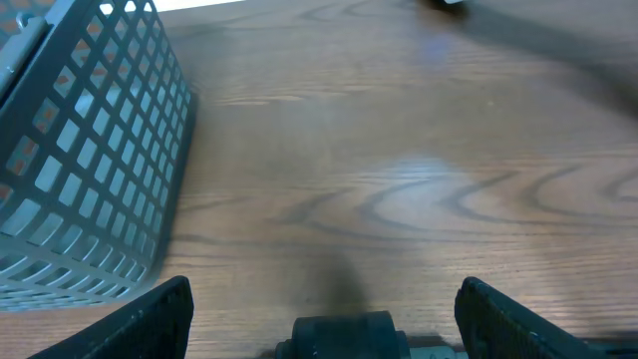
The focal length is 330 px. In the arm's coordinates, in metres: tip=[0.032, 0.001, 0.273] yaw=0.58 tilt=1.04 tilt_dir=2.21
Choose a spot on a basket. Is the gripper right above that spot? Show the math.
Basket: pixel (90, 150)
Going straight down, the gripper lands: below the picture
Offset right in the picture ≈ -0.208 m
Offset up in the picture ≈ 0.146 m
Picture right, in the arm's axes = (cos(yaw), sin(yaw)) = (cos(0.58), sin(0.58)) = (0.836, 0.548)
Picture up, in the arm's axes = (-sin(yaw), cos(yaw)) = (-0.548, 0.836)
Move = offset right × picture right + offset up × picture up = -0.208 × (0.836, 0.548) + 0.146 × (-0.548, 0.836) = (-0.254, 0.008) m
Goal = tip + move = (0.032, 0.001) + (-0.254, 0.008) = (-0.222, 0.009) m
Distance to move = √((-0.254)² + 0.008²) = 0.254 m
Lined up (within 0.02 m)? 0.254 ≥ 0.02, so no
